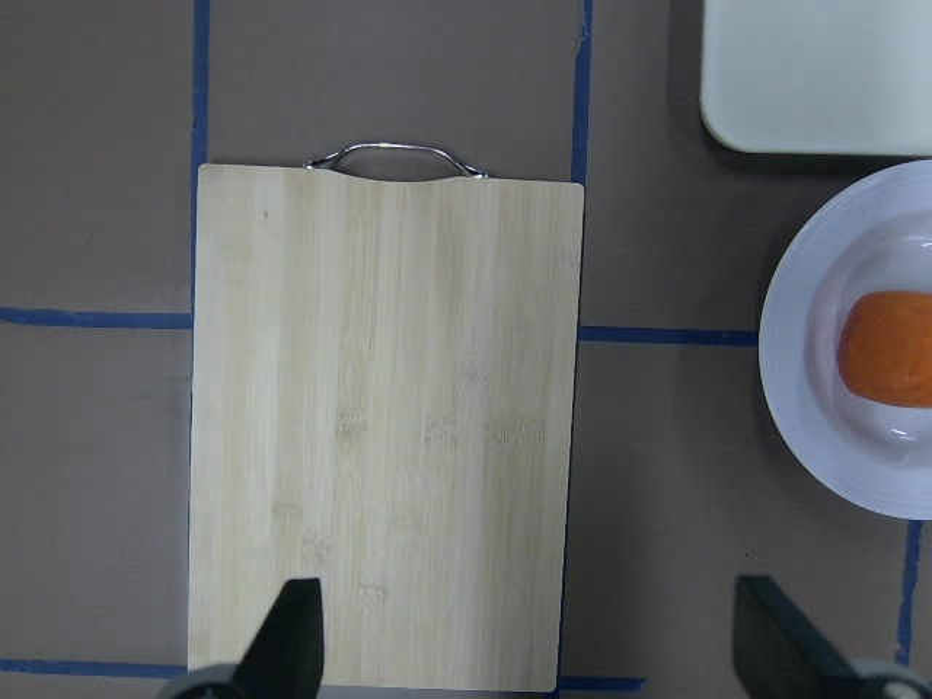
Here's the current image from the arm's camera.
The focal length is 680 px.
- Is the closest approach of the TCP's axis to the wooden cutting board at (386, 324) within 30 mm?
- nope
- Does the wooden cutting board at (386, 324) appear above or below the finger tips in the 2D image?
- above
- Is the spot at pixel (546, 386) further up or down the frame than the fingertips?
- up
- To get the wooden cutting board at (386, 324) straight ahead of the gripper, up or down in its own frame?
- up
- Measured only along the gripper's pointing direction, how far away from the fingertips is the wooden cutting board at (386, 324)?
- 276 mm
